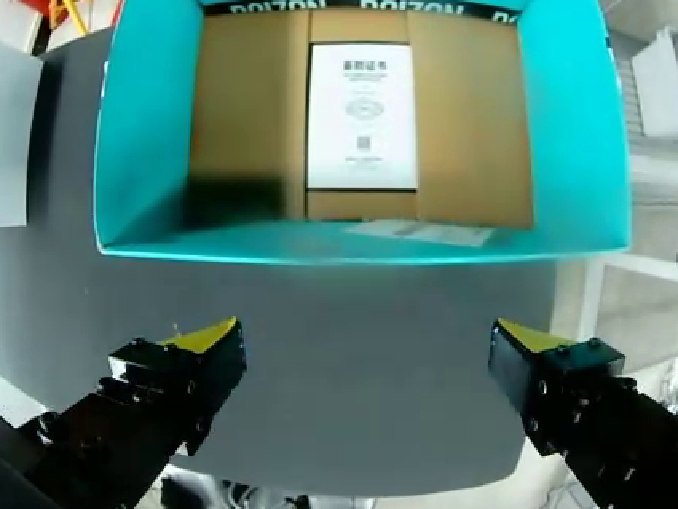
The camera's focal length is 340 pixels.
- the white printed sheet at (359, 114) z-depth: 12.9 in
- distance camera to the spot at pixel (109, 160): 8.4 in
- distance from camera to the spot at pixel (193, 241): 9.8 in
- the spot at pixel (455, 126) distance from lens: 12.6 in
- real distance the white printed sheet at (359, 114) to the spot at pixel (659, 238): 55.9 in
